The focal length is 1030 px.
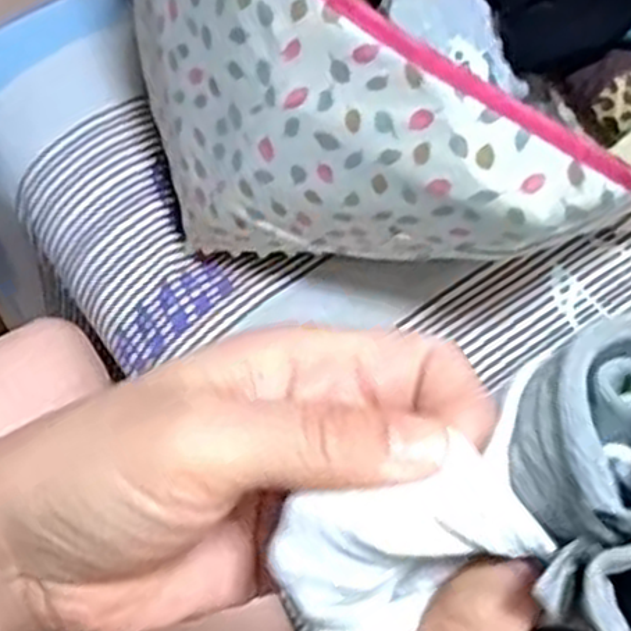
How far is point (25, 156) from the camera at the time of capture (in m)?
0.685

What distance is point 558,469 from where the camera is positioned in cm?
21.6

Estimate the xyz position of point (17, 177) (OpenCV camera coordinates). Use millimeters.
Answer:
(-202, -94, 690)

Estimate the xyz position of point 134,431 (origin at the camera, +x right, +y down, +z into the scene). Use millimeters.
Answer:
(-37, 24, 206)

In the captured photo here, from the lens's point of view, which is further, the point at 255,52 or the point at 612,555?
the point at 255,52

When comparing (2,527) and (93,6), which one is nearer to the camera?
(2,527)

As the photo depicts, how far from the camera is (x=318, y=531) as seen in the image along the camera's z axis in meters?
0.216

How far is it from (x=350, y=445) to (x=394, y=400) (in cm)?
2.7

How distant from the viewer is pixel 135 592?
0.755ft

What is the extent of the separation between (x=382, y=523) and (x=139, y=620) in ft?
0.209

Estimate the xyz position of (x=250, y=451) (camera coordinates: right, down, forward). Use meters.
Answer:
(-0.013, 0.027, 0.204)

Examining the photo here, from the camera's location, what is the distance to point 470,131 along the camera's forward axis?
0.516m

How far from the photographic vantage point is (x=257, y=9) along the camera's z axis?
513mm

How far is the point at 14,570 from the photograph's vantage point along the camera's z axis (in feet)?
0.731

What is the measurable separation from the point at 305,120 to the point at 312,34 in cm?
4.2

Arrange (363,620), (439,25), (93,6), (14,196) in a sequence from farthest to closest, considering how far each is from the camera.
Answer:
(93,6), (14,196), (439,25), (363,620)

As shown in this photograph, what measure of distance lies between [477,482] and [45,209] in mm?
532

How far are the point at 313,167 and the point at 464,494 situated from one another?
0.350 metres

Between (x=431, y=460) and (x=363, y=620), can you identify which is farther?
(x=363, y=620)

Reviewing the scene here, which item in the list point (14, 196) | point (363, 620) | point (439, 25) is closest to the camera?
point (363, 620)

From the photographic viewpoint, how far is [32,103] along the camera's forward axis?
2.285 ft

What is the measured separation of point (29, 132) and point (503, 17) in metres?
0.313

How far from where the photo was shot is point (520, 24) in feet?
1.999
